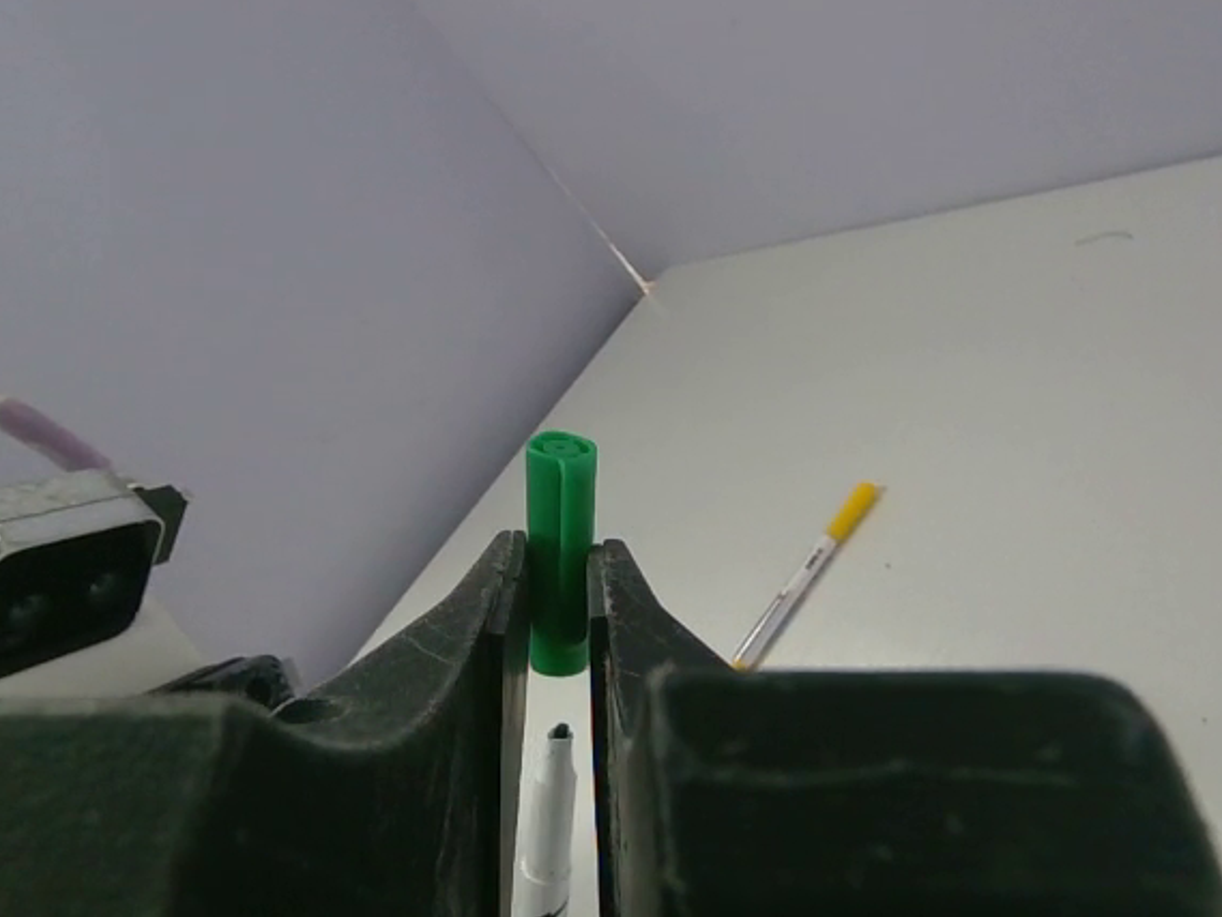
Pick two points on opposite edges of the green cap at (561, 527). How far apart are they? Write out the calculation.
True size ~ 4.3 cm
Opposite edges: (561, 432), (561, 675)
Size in pixels = 675 - 432 = 243 px
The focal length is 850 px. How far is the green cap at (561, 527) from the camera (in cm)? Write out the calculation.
Depth = focal length * true size / size in pixels = 850 * 4.3 / 243 = 15.0 cm
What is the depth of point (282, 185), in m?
0.774
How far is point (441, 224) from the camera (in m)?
0.866
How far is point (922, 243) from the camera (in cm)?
66.8
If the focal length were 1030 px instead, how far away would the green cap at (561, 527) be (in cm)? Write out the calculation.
Depth = focal length * true size / size in pixels = 1030 * 4.3 / 243 = 18.2 cm
